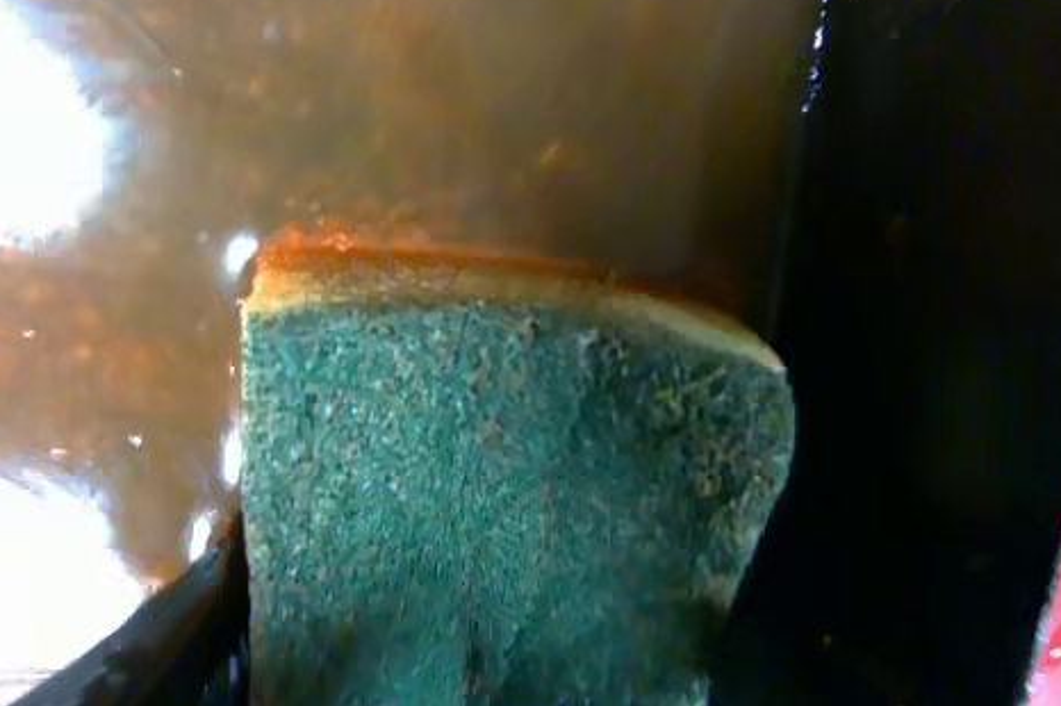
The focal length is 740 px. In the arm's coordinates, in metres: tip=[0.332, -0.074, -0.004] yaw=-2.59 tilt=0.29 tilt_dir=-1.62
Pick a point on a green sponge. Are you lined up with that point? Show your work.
Green sponge: at (490, 488)
Spot straight below the gripper: (462, 566)
Gap right in the picture ≈ 0.000 m
Gap up in the picture ≈ 0.020 m
Picture right, in the arm's axes = (cos(yaw), sin(yaw)) = (cos(-2.59), sin(-2.59)) = (-0.852, -0.524)
Picture up, in the arm's axes = (-sin(yaw), cos(yaw)) = (0.524, -0.852)
Move = gap right × picture right + gap up × picture up = 0.000 × (-0.852, -0.524) + 0.020 × (0.524, -0.852) = (0.010, -0.017) m
New position = tip + move = (0.332, -0.074) + (0.010, -0.017) = (0.342, -0.091) m
Length of the move = √(0.010² + (-0.017)²) = 0.01972 m
Lined up (within 0.02 m)? 0.01972 < 0.02, so yes
